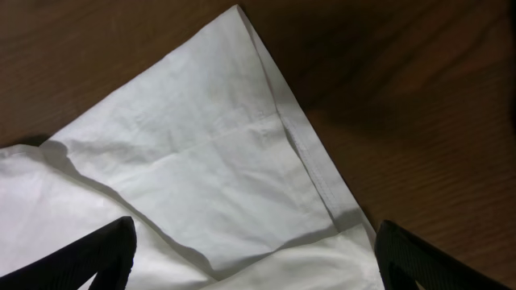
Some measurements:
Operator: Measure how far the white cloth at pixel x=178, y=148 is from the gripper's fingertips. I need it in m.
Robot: ~0.171 m
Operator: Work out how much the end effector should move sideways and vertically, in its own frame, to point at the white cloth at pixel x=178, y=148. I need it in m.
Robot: 0.074 m to the left and 0.036 m down
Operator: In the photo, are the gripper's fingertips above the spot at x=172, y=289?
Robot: yes
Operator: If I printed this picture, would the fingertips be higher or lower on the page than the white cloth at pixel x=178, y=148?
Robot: lower
